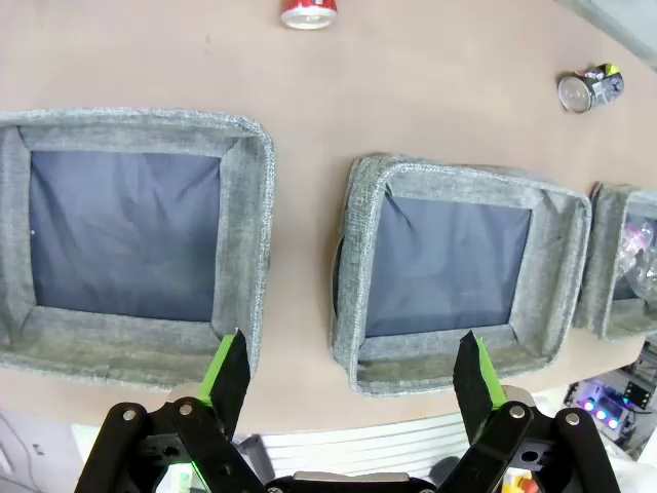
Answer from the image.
Next, the distance between the surface at (570, 277) and the surface at (640, 175).
a) 50.7 inches b) 15.0 inches c) 27.6 inches
Answer: b
From where this photo was taken, how far away is the surface at (335, 211)?
a) 7.0 inches b) 14.8 inches
Answer: b
I want the one farther from the camera, the surface at (435, 448) or the surface at (640, 175).
a) the surface at (435, 448) b) the surface at (640, 175)
Answer: a
How far would I have to move to get from the surface at (121, 40) to the surface at (203, 340) in a straight line?
a) 5.6 inches b) 12.0 inches
Answer: b
